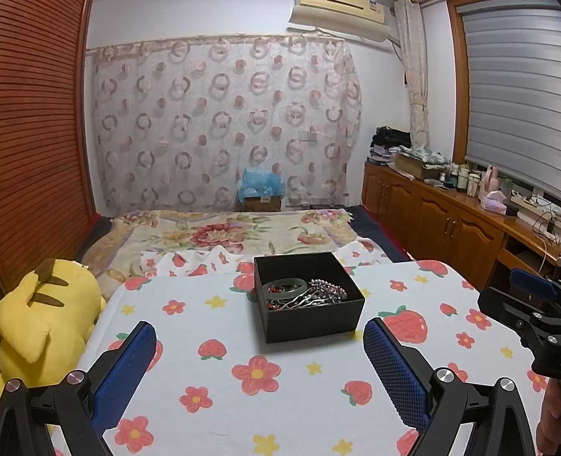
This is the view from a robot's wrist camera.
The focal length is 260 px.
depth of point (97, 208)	187.7 centimeters
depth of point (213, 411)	20.9 centimeters
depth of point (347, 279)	36.0 centimeters
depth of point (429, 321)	34.2 centimeters
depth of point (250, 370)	26.5 centimeters
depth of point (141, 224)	122.9 centimeters
